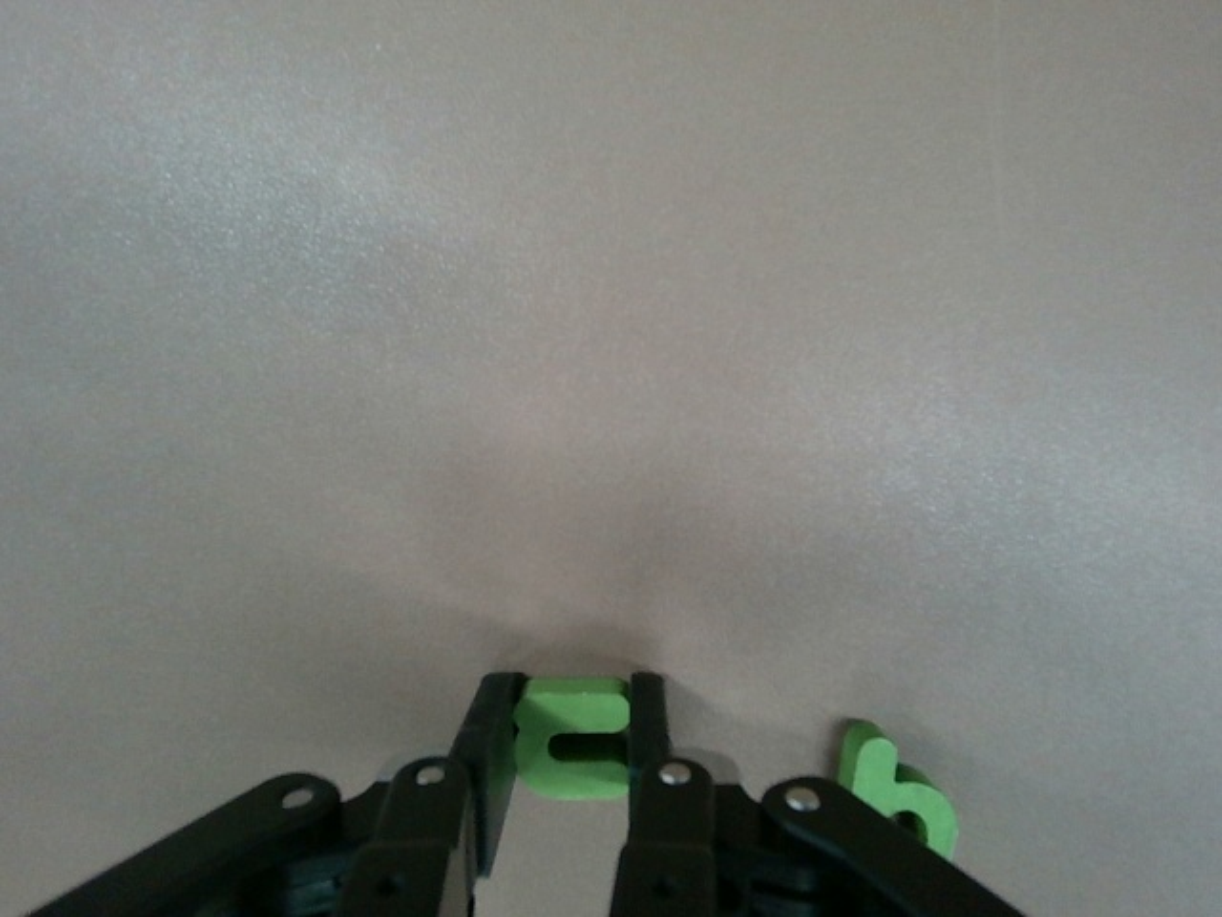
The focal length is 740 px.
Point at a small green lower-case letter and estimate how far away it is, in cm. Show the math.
Location: (569, 721)
Edges: (571, 679), (571, 799)
Size in the image = 799 - 679 = 120 px
Real size: about 2.5 cm
Depth = focal length * real size / size in the image = 740 * 2.5 / 120 = 15.4 cm
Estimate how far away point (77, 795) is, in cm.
15.8
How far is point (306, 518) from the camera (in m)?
0.152
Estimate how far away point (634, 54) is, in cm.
14.4
